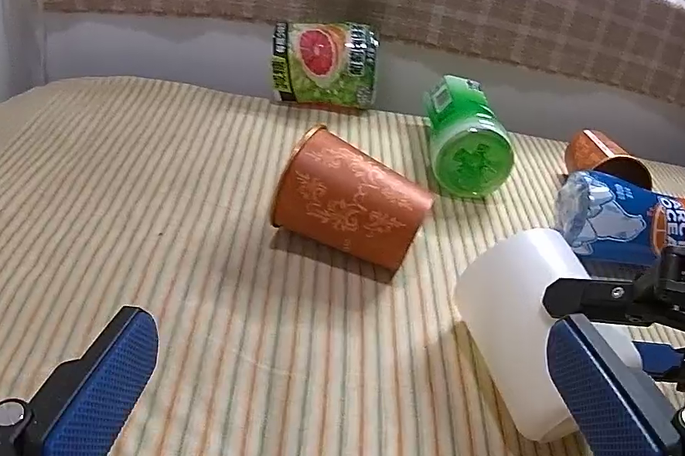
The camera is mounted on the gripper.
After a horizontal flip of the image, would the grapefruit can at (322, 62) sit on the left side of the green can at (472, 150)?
No
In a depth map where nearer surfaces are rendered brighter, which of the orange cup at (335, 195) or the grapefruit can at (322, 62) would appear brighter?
The orange cup
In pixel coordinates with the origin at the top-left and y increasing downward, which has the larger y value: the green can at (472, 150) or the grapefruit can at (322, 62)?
The green can
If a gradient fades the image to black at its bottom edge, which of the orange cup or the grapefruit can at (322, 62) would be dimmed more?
The orange cup
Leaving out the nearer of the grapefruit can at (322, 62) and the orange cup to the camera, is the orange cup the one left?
No
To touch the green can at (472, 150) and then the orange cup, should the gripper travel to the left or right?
Left
